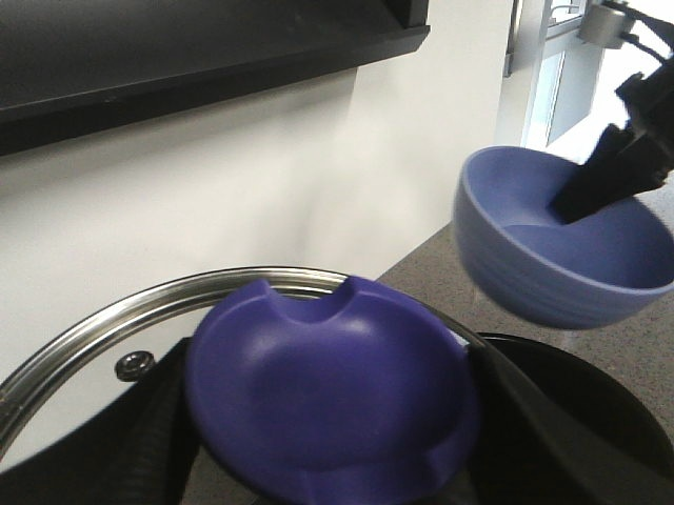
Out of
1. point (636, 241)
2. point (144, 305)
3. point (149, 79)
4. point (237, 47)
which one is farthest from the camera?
point (636, 241)

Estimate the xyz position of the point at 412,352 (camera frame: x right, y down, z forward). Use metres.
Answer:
(0.015, 0.024, 0.104)

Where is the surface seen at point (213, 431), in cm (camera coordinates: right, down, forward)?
(-2.1, 3.3, 8.6)

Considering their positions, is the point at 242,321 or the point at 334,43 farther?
the point at 334,43

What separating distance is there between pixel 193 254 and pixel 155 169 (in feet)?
0.263

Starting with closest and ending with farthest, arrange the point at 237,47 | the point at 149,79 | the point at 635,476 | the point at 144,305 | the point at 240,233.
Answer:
the point at 635,476 → the point at 144,305 → the point at 149,79 → the point at 237,47 → the point at 240,233

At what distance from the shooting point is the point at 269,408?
0.094 metres

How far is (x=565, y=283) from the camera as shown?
0.899 feet

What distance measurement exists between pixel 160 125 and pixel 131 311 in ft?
0.757

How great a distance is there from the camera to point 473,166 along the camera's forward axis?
35.2 cm

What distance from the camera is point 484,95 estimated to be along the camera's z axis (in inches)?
30.66

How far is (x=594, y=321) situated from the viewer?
29.4cm

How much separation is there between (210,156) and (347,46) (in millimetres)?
134

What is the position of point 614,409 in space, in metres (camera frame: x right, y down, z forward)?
(0.183, 0.118, 0.348)

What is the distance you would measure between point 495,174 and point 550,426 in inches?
12.37

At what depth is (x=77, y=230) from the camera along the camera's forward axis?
332mm

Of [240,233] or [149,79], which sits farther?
[240,233]

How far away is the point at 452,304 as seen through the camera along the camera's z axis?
0.634 metres

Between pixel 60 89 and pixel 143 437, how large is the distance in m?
0.219

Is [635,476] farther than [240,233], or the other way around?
[240,233]

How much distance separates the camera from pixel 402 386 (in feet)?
0.328

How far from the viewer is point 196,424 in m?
0.088

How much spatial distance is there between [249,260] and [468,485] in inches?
15.43
